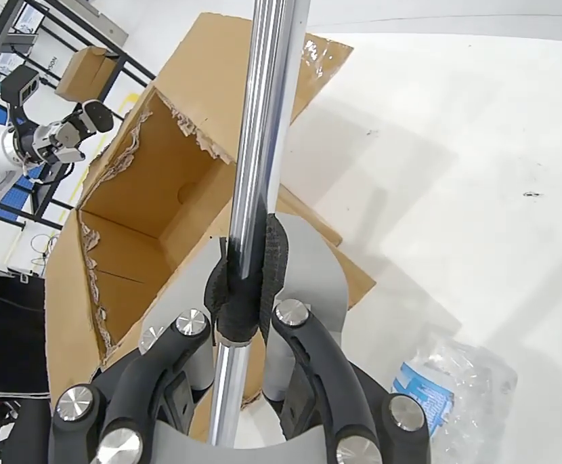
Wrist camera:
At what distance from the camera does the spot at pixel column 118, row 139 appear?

0.473m.

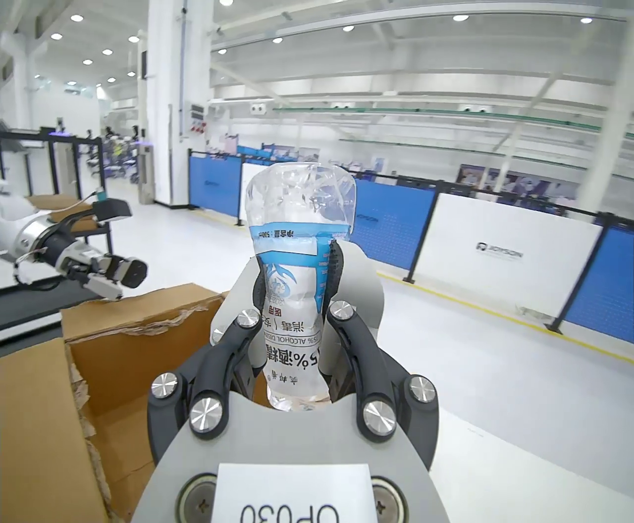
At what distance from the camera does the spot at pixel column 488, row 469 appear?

0.359m.

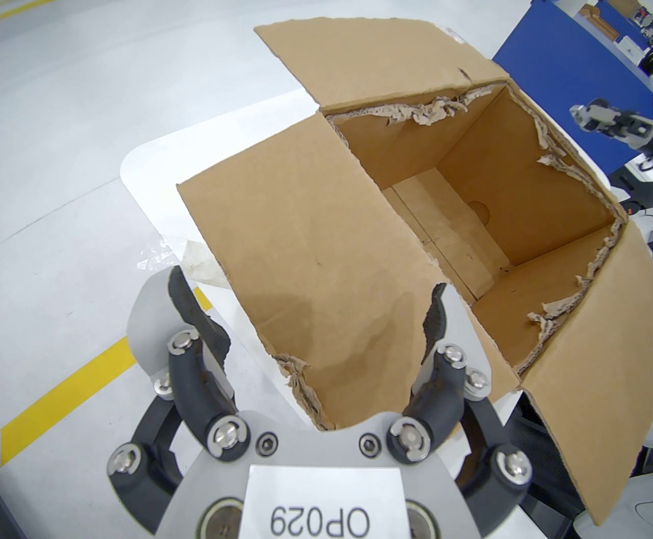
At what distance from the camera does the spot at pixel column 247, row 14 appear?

1.547m.

